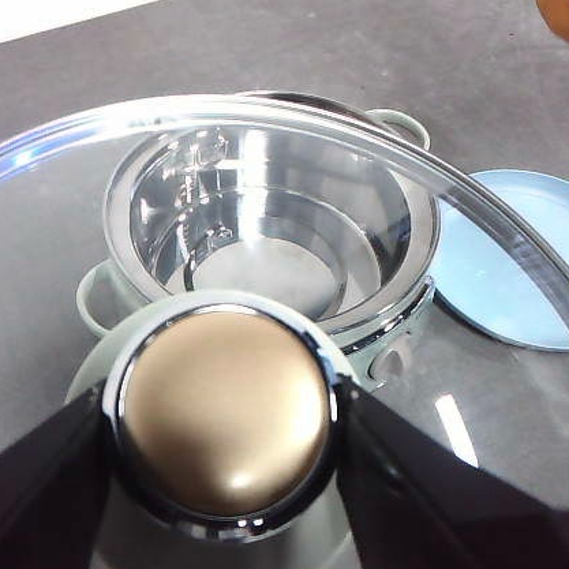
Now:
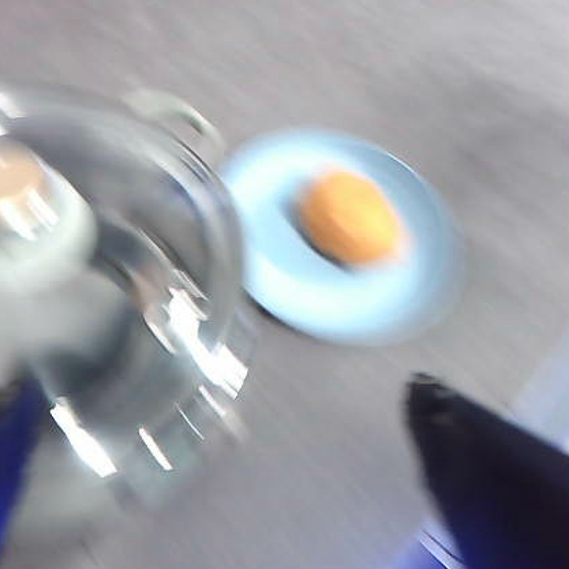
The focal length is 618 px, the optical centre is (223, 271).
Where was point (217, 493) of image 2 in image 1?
hidden
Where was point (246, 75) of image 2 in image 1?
[472, 124]
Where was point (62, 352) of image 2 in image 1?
hidden
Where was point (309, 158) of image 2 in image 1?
[520, 196]
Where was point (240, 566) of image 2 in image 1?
hidden
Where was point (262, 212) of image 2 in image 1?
[466, 232]
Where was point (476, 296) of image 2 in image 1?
out of view
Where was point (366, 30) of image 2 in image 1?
out of view
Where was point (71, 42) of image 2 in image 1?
[324, 87]
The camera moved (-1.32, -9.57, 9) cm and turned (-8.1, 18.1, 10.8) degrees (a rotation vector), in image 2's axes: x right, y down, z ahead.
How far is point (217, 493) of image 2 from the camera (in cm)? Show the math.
In image 1: hidden, so can't triangulate
Estimated depth ≈ 40.9 cm
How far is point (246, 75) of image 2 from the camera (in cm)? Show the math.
In image 1: (472, 124)
Lens distortion: small
Corrected for the turn = (472, 124) rotated by (8.1, -18.1, -10.8) degrees = (233, 15)
Disparity in y = 15 - 75 = -60 px
Pixels from centre = 15 - 271 = -256 px
Depth = (focal length * move down - pixels from centre * move ahead) / disparity = (618 * (-9.57) - (-256) * 9) / (-60) = (-5914.26 - (-2304)) / (-60) = -3610.26 / (-60) = 60.2 cm
